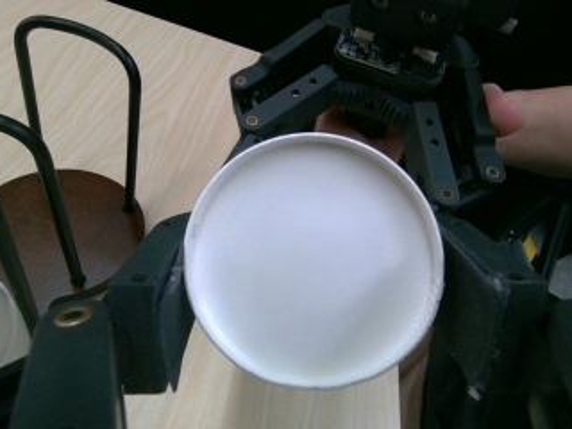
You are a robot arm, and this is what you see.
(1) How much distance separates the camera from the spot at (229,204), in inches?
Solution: I'd estimate 3.3 inches.
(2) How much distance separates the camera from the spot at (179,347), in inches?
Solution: I'd estimate 3.1 inches.
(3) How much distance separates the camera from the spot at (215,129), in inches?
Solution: I'd estimate 15.0 inches.
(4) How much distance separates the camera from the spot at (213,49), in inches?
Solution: I'd estimate 19.2 inches.
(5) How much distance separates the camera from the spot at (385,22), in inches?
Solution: I'd estimate 6.6 inches.
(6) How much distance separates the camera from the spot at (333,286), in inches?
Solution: I'd estimate 3.2 inches.
